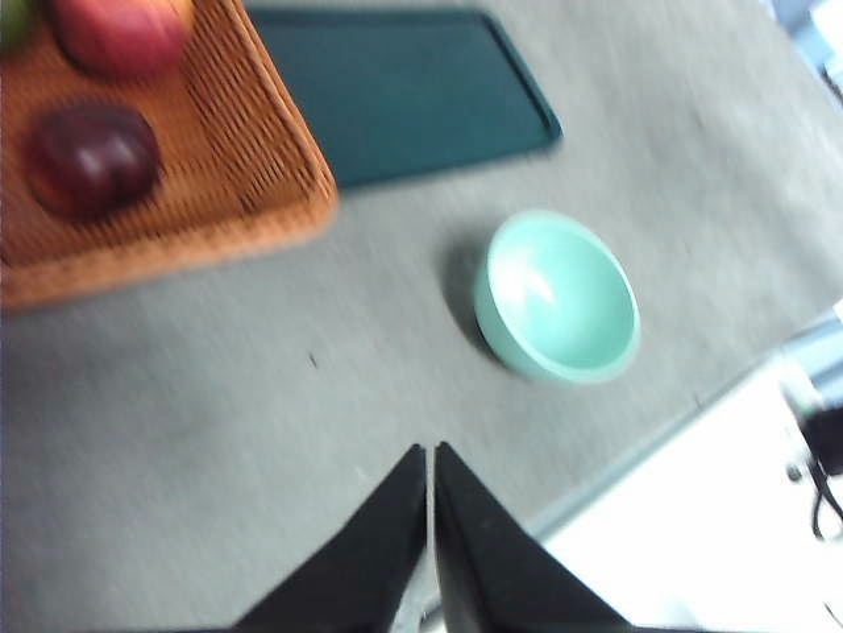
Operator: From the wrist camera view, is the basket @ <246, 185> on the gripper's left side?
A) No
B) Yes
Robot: B) Yes
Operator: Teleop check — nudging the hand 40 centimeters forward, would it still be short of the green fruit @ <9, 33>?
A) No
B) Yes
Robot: A) No
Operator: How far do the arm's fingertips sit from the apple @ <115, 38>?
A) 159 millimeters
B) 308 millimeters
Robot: B) 308 millimeters
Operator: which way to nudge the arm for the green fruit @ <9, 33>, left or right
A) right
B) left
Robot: B) left
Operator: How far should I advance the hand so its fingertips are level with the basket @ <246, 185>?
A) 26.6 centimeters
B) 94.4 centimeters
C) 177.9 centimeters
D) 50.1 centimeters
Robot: A) 26.6 centimeters
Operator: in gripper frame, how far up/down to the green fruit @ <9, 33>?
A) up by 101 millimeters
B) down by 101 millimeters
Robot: A) up by 101 millimeters
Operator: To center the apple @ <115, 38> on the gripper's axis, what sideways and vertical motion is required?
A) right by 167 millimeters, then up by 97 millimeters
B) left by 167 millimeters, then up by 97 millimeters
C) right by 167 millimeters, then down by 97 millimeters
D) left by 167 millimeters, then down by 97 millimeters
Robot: B) left by 167 millimeters, then up by 97 millimeters
